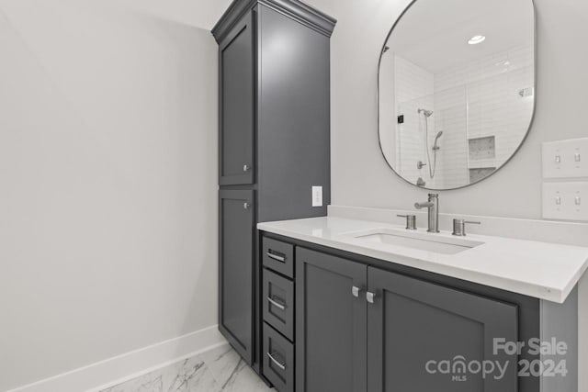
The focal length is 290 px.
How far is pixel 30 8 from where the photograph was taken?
55.3 inches

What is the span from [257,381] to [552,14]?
6.68 feet

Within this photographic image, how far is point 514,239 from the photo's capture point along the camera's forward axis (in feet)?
3.55

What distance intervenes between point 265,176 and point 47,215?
109 centimetres

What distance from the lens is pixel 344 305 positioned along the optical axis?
1.03 metres

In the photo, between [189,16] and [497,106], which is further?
[189,16]

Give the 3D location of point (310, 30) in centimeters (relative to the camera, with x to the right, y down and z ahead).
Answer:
(10, -102, 180)

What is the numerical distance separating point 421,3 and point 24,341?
250cm

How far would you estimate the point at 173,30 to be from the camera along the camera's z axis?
1791 mm

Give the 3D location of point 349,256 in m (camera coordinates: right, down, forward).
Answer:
(0.19, 0.21, 1.02)

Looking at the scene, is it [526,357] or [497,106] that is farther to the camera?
[497,106]

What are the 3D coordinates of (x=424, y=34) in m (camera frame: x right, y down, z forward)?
(0.62, -0.77, 1.39)

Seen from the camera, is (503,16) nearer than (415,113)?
Yes

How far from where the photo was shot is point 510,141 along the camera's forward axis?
1104mm

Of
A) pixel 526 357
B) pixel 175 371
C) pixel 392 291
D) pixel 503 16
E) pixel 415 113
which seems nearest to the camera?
pixel 526 357

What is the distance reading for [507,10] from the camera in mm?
1105

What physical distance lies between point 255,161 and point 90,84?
0.96 meters

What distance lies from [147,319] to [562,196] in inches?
80.6

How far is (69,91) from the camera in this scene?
4.88 feet

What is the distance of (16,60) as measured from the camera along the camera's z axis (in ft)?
4.51

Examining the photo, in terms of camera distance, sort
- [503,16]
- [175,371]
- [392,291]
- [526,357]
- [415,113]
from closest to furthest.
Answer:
[526,357] → [392,291] → [503,16] → [415,113] → [175,371]

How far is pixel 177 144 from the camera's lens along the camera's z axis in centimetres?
181

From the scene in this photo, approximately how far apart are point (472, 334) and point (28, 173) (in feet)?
6.18
